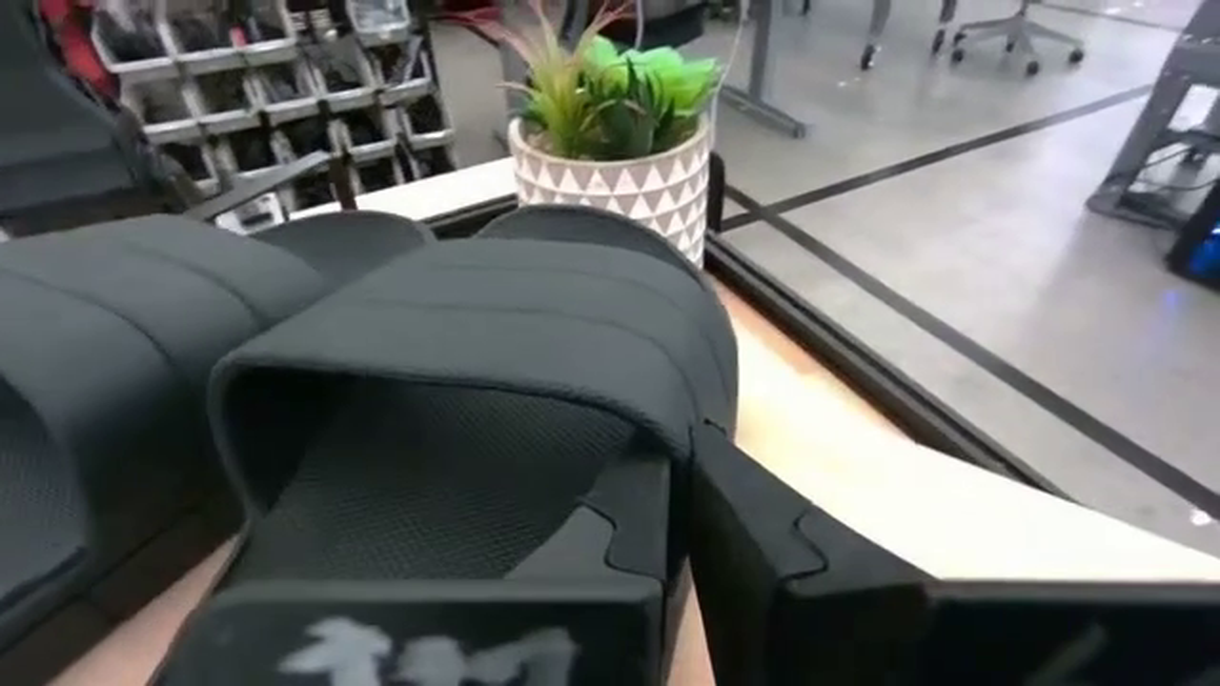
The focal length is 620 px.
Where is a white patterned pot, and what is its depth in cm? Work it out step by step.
Pixel: (650, 189)
Endpoints: (517, 192), (706, 192)
Span in pixels = 706 - 517 = 189 px
True span: about 12.3 cm
Distance = focal length * true span / span in pixels = 620 * 12.3 / 189 = 40.3 cm
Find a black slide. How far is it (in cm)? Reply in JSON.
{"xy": [460, 416], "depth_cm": 13.4}
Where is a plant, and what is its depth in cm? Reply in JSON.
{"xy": [616, 103], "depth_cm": 35.3}
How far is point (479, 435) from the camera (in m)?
0.131
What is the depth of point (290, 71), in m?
1.756
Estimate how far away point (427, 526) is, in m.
0.120
